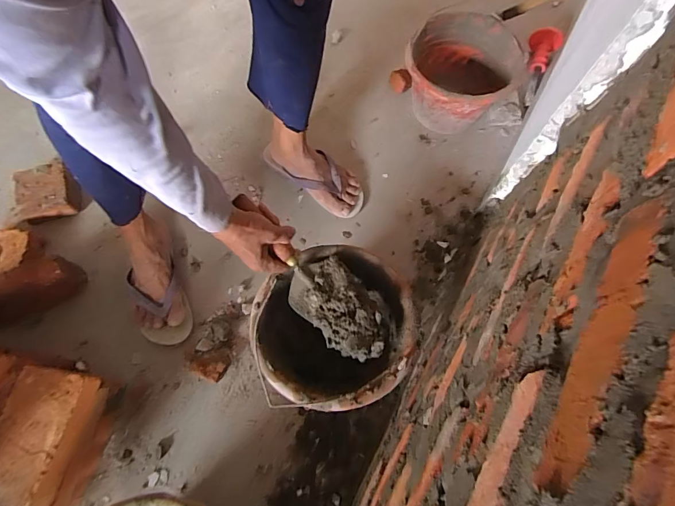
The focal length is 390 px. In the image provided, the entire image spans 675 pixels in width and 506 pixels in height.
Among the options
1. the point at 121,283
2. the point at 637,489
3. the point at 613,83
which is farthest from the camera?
the point at 121,283

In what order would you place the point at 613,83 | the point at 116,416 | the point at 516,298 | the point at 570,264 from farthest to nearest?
1. the point at 116,416
2. the point at 613,83
3. the point at 516,298
4. the point at 570,264

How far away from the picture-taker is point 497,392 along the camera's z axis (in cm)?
32.6

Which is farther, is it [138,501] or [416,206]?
[416,206]

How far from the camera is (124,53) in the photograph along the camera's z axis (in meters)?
0.342

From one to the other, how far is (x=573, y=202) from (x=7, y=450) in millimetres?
762

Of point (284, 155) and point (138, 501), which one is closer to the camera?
point (138, 501)

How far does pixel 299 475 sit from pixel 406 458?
0.269 meters

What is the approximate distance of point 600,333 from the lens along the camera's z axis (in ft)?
0.753

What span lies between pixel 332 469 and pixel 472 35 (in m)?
0.949

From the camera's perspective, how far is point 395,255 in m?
0.819

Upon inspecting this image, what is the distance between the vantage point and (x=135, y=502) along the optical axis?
1.647 feet

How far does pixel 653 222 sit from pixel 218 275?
0.702m

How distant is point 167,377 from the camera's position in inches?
28.00

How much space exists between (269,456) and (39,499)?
12.51 inches

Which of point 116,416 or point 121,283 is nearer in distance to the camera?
point 116,416

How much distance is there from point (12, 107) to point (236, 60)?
0.539 metres

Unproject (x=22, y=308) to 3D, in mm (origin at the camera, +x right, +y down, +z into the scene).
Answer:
(-543, 96, 676)

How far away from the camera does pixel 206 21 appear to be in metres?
1.029

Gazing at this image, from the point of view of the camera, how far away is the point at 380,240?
0.836m

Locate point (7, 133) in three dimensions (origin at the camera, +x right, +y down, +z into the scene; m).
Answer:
(-0.762, -0.275, 0.907)

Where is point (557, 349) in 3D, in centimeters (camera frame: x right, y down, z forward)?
(15.8, 6.9, 28.1)

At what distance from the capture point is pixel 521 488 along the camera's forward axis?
229mm
